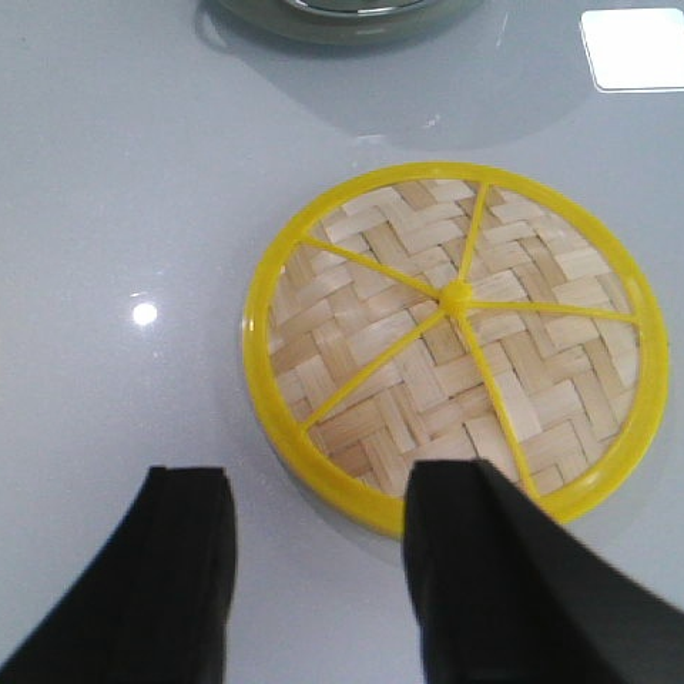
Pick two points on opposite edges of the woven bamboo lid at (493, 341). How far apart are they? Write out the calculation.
Physical size ~ 21.9 cm
Endpoints: (245, 361), (663, 329)
Apparent size = sqrt((663 - 245)**2 + (361 - 329)**2) = 419 px
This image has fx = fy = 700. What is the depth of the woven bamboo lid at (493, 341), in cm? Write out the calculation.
Depth = focal length * physical size / apparent size = 700 * 21.9 / 419 = 36.6 cm
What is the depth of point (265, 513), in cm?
34.9
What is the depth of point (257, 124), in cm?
47.2
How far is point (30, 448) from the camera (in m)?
0.37
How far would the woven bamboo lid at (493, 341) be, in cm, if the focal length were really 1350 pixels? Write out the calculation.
Depth = focal length * physical size / apparent size = 1350 * 21.9 / 419 = 70.6 cm
